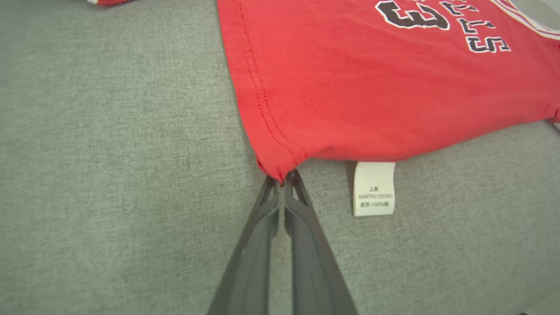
The spot at pixel 426,237 has a depth from the camera of 11.8 cm.
Seen from the camera, the spot at pixel 455,140 lies at a depth of 13.9 cm.
The spot at pixel 455,140 and the spot at pixel 84,135 sit about 22.1 cm from each other.
The depth at the spot at pixel 84,135 is 10.6 cm.
In the comparison between the spot at pixel 215,61 and the spot at pixel 513,60, the closer to the camera is the spot at pixel 215,61.
The estimated depth of the spot at pixel 106,244 from the camera is 9.3 cm.
From the viewpoint of this photo, the spot at pixel 427,90 is 15.5 cm away.
The direct distance between the spot at pixel 106,244 and the spot at pixel 215,61 works out to 11.4 cm.
